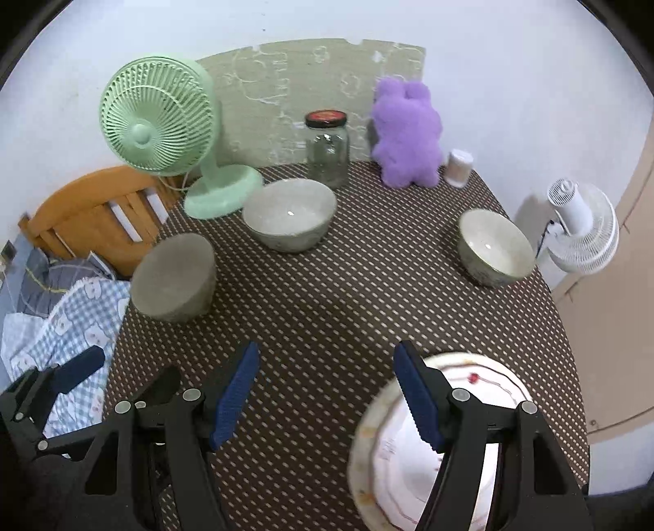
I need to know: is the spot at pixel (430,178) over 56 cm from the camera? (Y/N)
N

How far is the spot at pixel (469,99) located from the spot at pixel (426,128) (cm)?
about 17.2 cm

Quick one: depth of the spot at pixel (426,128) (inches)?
about 14.0 in

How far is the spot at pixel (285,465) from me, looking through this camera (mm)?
about 197 mm

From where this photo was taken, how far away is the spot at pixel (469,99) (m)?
about 0.363 m

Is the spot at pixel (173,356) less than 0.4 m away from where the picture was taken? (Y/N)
Y

